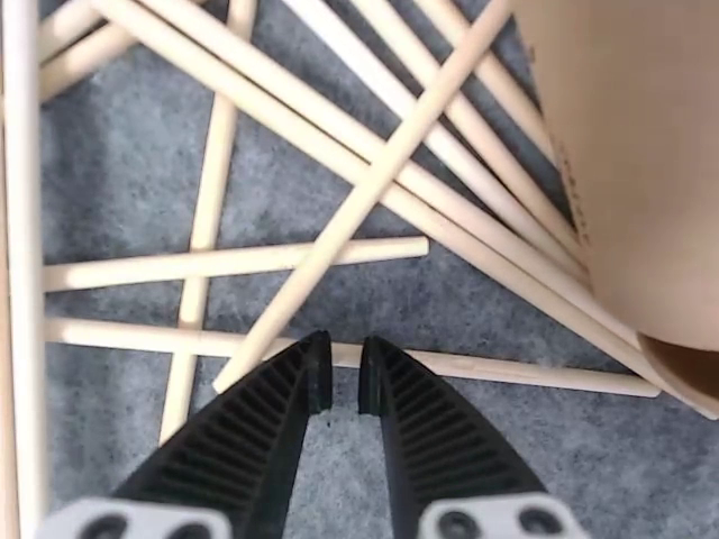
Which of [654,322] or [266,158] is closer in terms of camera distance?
[654,322]

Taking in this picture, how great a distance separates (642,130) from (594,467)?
0.104m

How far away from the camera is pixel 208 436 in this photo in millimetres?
88

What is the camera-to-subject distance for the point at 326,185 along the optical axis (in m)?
0.121

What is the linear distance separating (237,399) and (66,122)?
2.87 inches

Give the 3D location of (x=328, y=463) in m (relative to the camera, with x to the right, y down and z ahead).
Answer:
(-0.011, 0.051, 0.135)

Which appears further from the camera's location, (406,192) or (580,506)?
(580,506)

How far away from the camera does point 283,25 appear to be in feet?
0.374

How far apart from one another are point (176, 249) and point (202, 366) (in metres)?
0.030

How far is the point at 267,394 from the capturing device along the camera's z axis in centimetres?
9.9

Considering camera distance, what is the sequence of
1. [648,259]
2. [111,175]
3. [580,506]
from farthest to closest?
[580,506]
[111,175]
[648,259]

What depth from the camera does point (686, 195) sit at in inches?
3.11

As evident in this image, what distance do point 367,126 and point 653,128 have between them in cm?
6.2

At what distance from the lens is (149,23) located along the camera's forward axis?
0.104m

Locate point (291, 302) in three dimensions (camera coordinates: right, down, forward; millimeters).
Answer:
(-19, 8, 118)

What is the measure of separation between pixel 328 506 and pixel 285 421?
0.057 meters

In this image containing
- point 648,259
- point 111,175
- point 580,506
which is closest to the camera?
point 648,259

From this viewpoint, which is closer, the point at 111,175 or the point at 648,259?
the point at 648,259

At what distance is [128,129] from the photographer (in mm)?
114

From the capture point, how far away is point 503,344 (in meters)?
0.134

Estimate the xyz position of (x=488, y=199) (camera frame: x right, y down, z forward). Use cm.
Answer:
(2.8, -1.7, 12.2)

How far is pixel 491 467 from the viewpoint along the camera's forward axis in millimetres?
83

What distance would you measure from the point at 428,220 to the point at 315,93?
0.038 m
